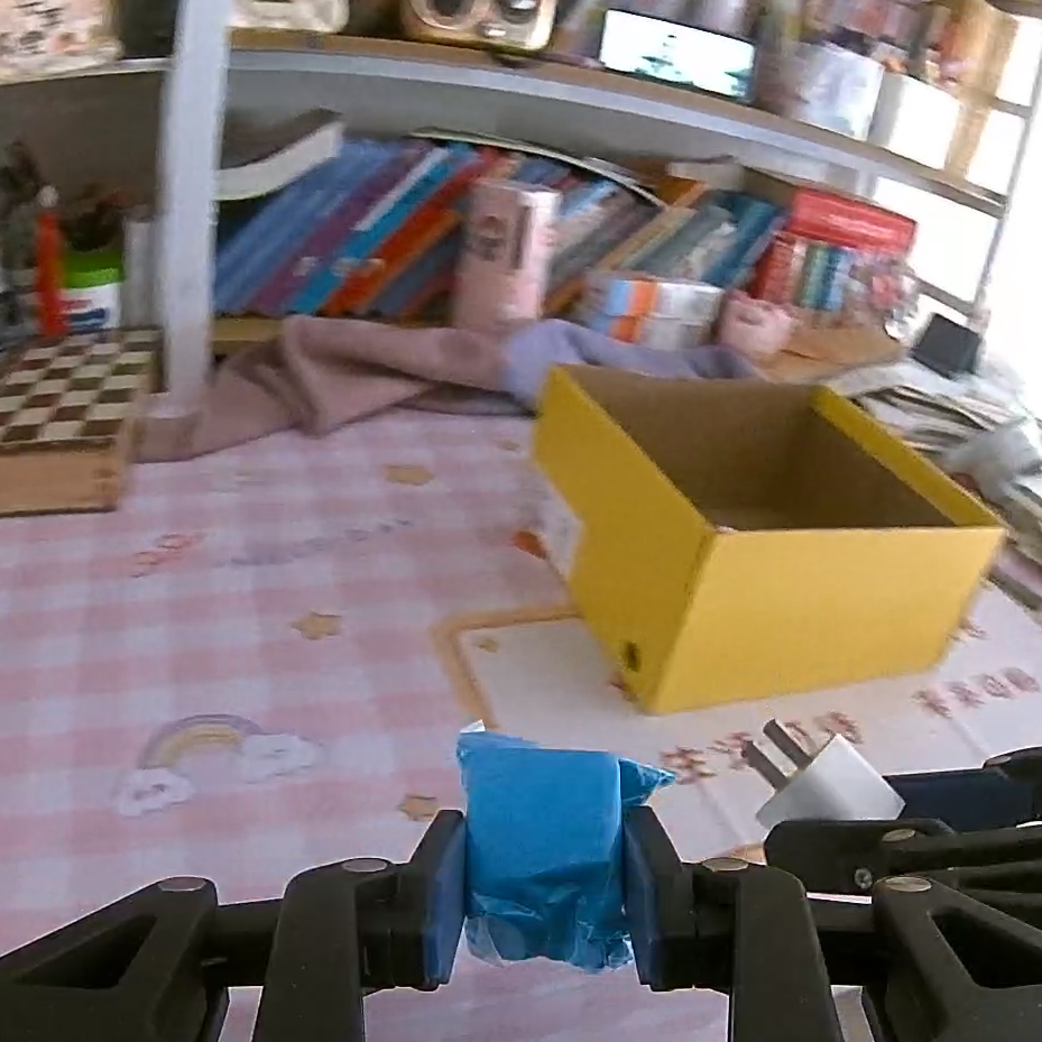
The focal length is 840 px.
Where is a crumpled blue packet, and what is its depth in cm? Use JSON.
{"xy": [545, 850], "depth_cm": 14.2}
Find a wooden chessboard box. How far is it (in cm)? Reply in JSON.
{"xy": [46, 424], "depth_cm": 51.9}
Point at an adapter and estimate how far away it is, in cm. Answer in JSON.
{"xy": [831, 789], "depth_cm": 20.7}
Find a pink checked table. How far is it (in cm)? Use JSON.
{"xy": [158, 637], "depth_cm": 44.0}
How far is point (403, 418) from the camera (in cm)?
72.2
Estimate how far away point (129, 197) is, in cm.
70.6
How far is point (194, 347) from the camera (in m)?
0.690
